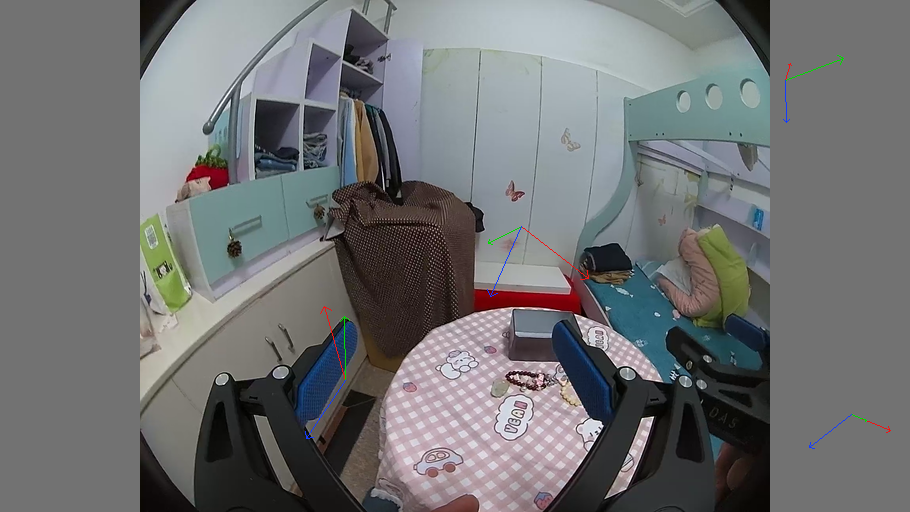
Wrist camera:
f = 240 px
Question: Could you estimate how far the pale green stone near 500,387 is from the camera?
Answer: ~38.3 centimetres

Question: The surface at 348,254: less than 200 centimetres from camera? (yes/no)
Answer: yes

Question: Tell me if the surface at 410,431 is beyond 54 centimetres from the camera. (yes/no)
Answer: no

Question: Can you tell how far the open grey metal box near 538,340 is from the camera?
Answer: ~42.5 centimetres

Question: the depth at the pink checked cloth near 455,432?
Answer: ~30.0 centimetres

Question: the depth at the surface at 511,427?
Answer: ~30.6 centimetres

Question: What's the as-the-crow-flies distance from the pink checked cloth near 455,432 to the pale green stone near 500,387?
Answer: ~12.2 centimetres

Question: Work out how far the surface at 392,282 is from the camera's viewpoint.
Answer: ~95.4 centimetres

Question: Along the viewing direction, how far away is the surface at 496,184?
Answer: ~148.1 centimetres

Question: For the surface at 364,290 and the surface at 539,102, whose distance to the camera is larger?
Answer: the surface at 539,102

